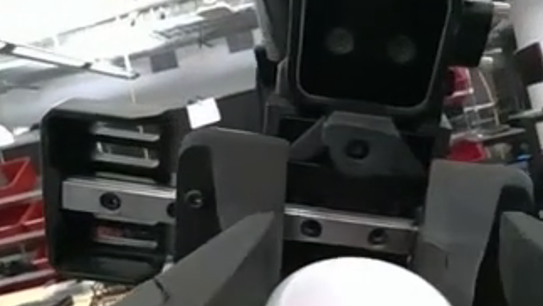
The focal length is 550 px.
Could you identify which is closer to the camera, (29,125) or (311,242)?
(311,242)

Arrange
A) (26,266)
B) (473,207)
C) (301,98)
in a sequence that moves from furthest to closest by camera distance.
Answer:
(26,266) > (301,98) > (473,207)

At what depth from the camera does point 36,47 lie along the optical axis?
500.6 cm

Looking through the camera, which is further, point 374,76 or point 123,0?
point 123,0

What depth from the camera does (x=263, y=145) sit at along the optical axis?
15.0cm

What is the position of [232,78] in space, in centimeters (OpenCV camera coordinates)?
(-34.2, -69.6, 514.7)

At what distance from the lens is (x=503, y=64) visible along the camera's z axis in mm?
4014

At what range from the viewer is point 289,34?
0.163 meters

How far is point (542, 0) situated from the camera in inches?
190.51

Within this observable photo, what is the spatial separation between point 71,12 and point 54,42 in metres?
0.370

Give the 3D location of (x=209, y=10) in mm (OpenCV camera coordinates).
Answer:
(-548, -1291, 5039)

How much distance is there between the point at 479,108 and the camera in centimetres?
384.6

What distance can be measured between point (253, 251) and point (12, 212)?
4.997 meters

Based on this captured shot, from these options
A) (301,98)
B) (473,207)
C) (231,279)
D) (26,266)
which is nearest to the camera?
(231,279)

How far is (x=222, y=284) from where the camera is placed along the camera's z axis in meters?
0.076

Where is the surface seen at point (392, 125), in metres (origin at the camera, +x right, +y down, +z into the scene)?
(0.038, -0.009, 0.166)

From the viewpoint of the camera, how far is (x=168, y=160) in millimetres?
167

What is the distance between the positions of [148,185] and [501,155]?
3828mm

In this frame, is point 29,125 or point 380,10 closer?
point 380,10

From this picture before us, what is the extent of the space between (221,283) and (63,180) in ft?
0.348

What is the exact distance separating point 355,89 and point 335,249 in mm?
49

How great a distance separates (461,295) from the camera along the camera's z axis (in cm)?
13.6
